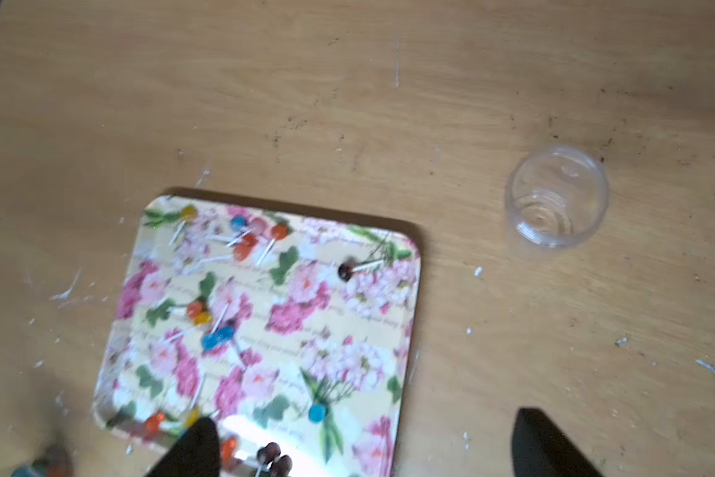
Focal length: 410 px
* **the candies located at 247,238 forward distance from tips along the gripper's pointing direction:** 0.275 m
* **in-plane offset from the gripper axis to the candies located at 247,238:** 0.109 m left, 0.120 m down
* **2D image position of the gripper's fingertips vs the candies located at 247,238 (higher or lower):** lower
